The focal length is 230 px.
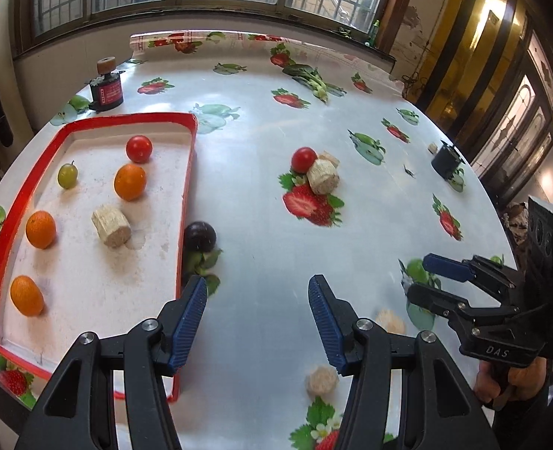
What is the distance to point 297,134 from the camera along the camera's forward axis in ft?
1.064

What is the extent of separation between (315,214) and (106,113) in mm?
366

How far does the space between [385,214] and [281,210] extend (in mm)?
141

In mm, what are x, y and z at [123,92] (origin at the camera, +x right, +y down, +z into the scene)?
(-290, -258, 314)

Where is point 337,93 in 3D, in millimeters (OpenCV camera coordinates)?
(159, -324, 493)

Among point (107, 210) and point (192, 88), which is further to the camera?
point (192, 88)

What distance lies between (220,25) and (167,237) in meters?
1.322

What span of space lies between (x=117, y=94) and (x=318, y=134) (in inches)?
13.74

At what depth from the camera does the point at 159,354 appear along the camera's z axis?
0.198 ft

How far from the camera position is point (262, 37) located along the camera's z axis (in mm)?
432

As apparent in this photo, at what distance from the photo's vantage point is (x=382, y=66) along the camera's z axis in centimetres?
110.0

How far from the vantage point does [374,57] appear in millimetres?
1056

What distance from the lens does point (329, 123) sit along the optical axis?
0.376 meters

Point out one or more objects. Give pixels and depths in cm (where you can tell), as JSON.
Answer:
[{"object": "red-rimmed tray", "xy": [183, 185]}, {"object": "small black pot", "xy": [446, 161], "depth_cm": 37.9}, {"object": "beige chunk", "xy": [111, 226], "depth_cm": 14.8}, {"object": "red tomato", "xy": [138, 149], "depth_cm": 20.5}, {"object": "dark jar", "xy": [105, 88], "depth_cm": 24.2}, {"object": "green grape", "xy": [68, 176], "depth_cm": 16.8}]

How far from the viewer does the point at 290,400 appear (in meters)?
0.135

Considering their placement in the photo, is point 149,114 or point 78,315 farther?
point 149,114

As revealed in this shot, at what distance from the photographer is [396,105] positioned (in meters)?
0.595

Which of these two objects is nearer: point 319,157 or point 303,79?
point 319,157
